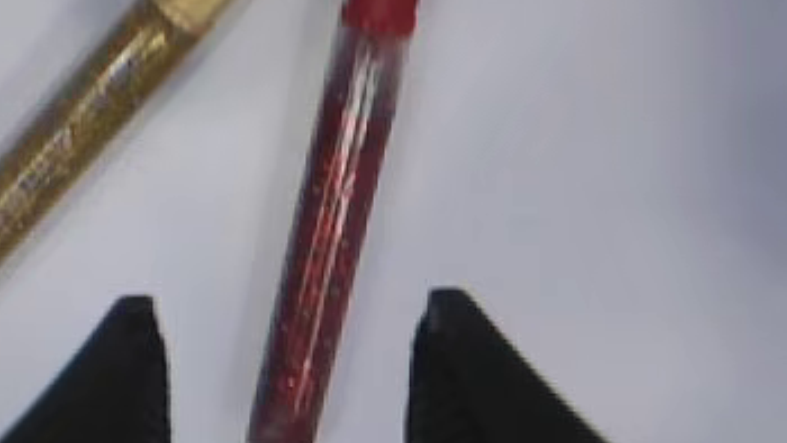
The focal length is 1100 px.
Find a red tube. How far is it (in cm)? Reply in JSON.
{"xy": [345, 156], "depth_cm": 20.3}
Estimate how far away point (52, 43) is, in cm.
21.3
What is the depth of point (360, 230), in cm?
20.9
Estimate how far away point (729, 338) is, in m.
0.223
